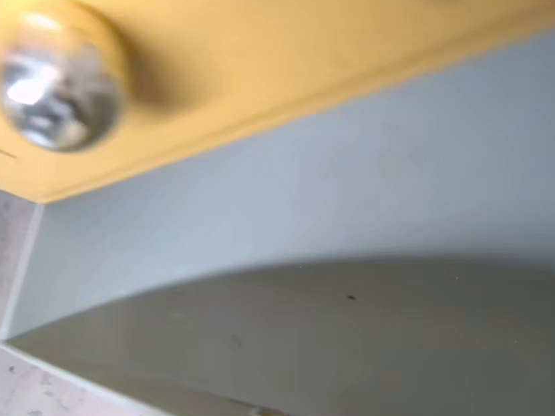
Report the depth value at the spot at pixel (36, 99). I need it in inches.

Close to 2.4 in.

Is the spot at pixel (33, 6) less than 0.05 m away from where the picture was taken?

no

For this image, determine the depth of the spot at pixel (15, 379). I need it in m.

Looks like 0.340 m.

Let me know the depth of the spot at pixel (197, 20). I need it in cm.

Roughly 6.8 cm from the viewpoint.

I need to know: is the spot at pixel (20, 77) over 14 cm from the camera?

no

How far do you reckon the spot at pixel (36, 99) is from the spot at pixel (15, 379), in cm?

Looks like 37.2 cm.

